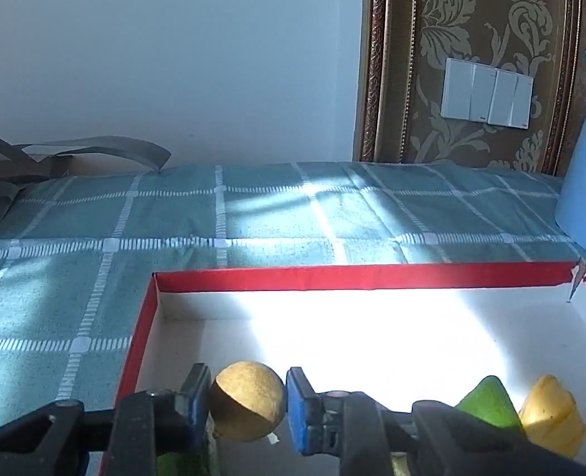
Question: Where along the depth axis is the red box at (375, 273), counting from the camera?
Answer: 0.252 m

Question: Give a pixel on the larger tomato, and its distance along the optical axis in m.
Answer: no larger tomato in this image

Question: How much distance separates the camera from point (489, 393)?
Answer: 0.165 m

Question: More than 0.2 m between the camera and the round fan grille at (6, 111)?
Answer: not in the image

